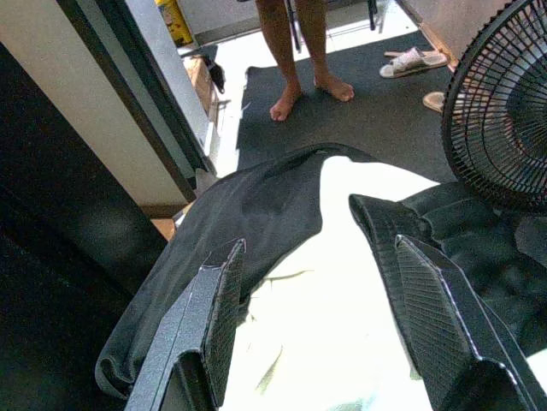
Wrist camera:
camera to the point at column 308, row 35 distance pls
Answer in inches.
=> 51.6 inches from the camera.
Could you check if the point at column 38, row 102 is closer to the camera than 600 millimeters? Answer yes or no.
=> yes
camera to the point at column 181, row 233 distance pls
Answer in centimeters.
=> Its depth is about 31.8 centimeters.
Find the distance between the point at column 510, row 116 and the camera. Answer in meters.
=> Depth: 0.477 meters.
